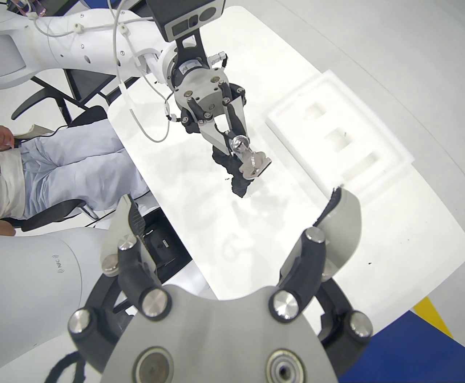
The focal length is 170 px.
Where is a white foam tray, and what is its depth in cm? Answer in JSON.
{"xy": [333, 135], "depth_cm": 41.9}
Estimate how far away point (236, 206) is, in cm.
47.4
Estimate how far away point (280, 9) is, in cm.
116.3
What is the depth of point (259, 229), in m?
0.455
